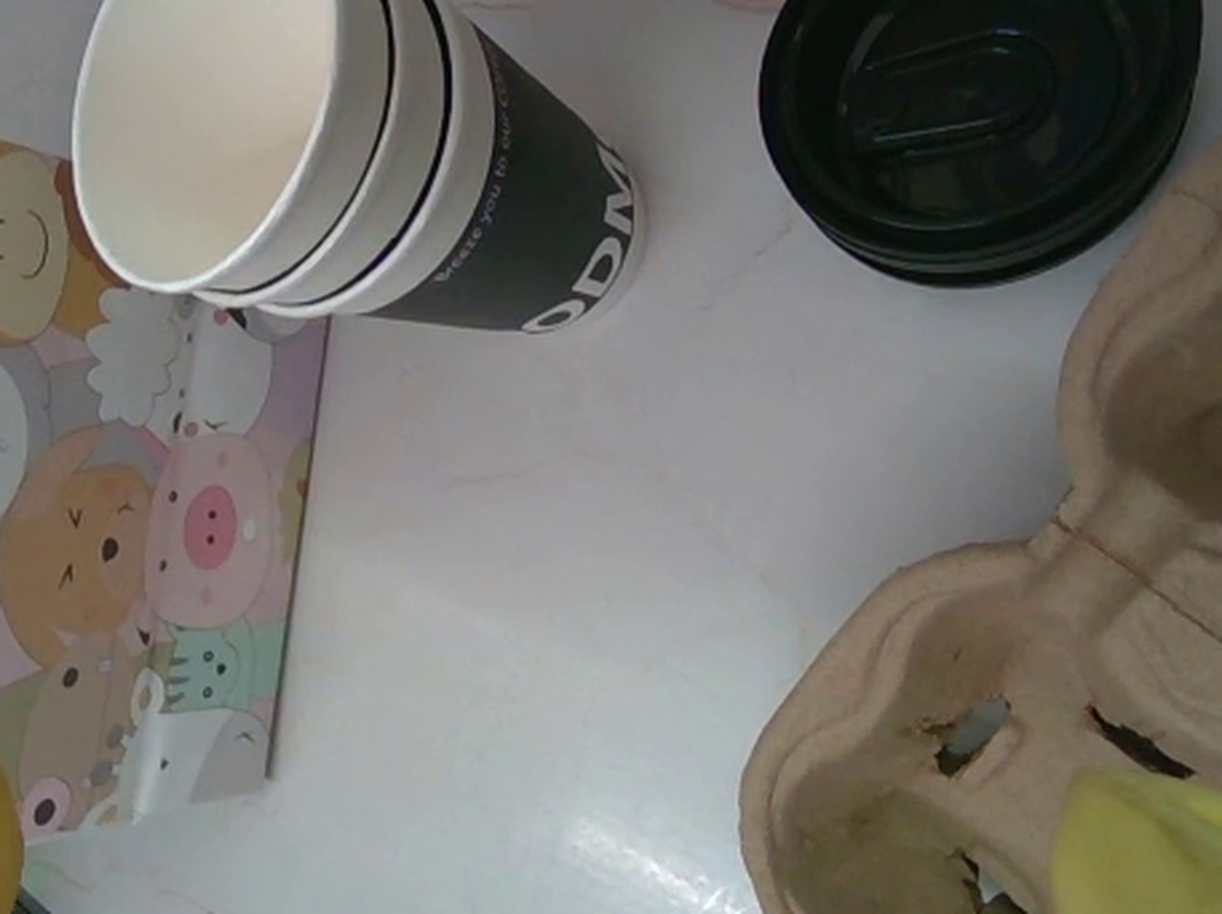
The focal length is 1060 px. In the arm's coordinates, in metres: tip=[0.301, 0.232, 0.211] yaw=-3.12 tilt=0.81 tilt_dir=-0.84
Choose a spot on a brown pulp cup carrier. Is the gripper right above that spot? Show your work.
Brown pulp cup carrier: at (1183, 629)
Going straight down, the gripper lands at: (944, 670)
Error right in the picture ≈ 0.043 m
Error up in the picture ≈ 0.011 m
Picture right, in the arm's axes = (cos(yaw), sin(yaw)) = (cos(-3.12), sin(-3.12)) = (-1.000, -0.022)
Picture up, in the arm's axes = (-sin(yaw), cos(yaw)) = (0.022, -1.000)
Move = error right · picture right + error up · picture up = 0.043 · (-1.000, -0.022) + 0.011 · (0.022, -1.000) = (-0.043, -0.012) m
Target = tip + move = (0.301, 0.232) + (-0.043, -0.012) = (0.258, 0.220) m
Distance to move = √((-0.043)² + (-0.012)²) = 0.045 m
Lined up (within 0.02 m)? 0.045 ≥ 0.02, so no
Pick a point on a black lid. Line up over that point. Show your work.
Black lid: at (974, 92)
Going straight down, the gripper lands at: (944, 670)
Error right in the picture ≈ 0.008 m
Error up in the picture ≈ 0.131 m
Picture right, in the arm's axes = (cos(yaw), sin(yaw)) = (cos(-3.12), sin(-3.12)) = (-1.000, -0.022)
Picture up, in the arm's axes = (-sin(yaw), cos(yaw)) = (0.022, -1.000)
Move = error right · picture right + error up · picture up = 0.008 · (-1.000, -0.022) + 0.131 · (0.022, -1.000) = (-0.005, -0.131) m
Target = tip + move = (0.301, 0.232) + (-0.005, -0.131) = (0.296, 0.101) m
Distance to move = √((-0.005)² + (-0.131)²) = 0.131 m
Already lined up (within 0.02 m)? 0.131 ≥ 0.02, so no
